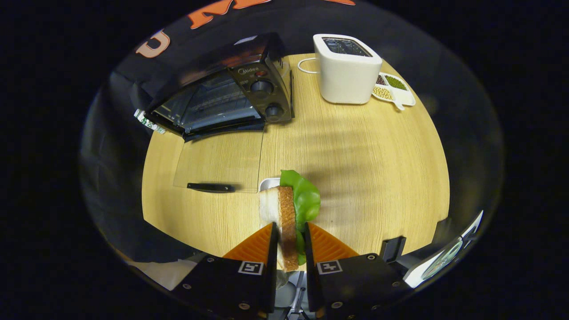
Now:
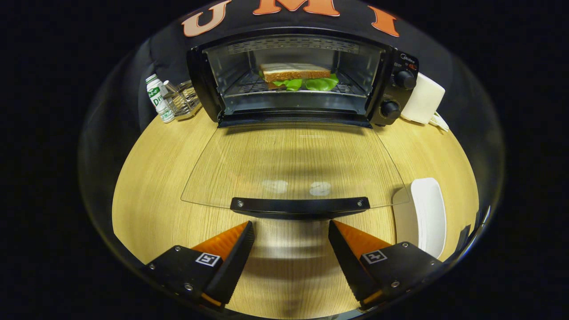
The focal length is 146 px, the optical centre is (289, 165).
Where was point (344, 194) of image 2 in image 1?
[238, 178]
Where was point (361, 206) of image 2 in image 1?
[225, 189]
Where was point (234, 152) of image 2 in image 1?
[195, 155]
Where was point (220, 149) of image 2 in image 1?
[189, 153]
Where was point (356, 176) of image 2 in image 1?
[248, 167]
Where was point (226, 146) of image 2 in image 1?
[191, 151]
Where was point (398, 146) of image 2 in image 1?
[302, 136]
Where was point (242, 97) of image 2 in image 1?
[190, 121]
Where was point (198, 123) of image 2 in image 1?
hidden
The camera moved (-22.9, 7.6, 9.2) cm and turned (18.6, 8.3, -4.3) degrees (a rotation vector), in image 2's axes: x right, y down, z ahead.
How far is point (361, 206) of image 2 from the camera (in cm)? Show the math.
In image 1: (225, 189)
Lens distortion: too large to triangulate
Depth by eye ≈ 11.7 cm
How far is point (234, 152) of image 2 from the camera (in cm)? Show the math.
In image 1: (195, 155)
Lens distortion: too large to triangulate
Depth by eye ≈ 21.3 cm
